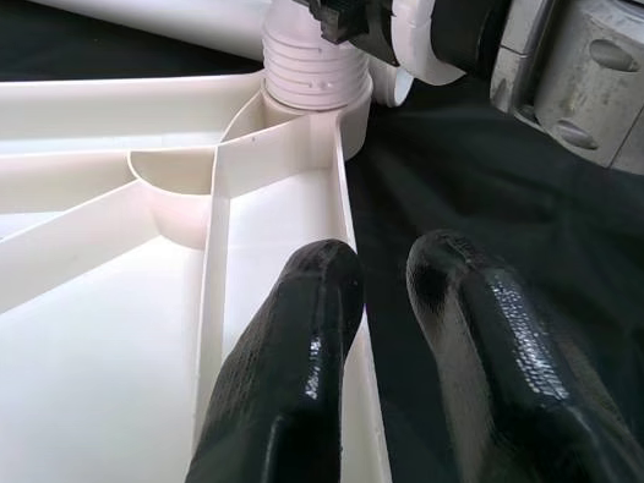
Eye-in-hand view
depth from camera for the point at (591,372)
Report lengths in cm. I'd say 6.0cm.
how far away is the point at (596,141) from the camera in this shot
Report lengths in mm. About 119mm from the camera.
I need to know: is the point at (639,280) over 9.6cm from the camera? yes
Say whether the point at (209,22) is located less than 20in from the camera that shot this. yes
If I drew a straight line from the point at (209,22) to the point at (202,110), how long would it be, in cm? approx 6.5cm
